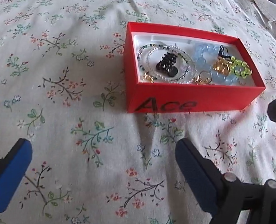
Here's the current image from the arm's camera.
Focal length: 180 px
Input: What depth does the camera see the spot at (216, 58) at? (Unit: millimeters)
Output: ~211 millimeters
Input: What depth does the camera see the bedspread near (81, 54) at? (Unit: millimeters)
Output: ~225 millimeters
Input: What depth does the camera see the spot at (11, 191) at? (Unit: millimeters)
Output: ~69 millimeters
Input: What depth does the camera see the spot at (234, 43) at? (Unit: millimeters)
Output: ~233 millimeters
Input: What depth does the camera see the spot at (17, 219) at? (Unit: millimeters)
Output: ~122 millimeters
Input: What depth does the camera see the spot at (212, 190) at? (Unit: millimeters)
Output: ~74 millimeters
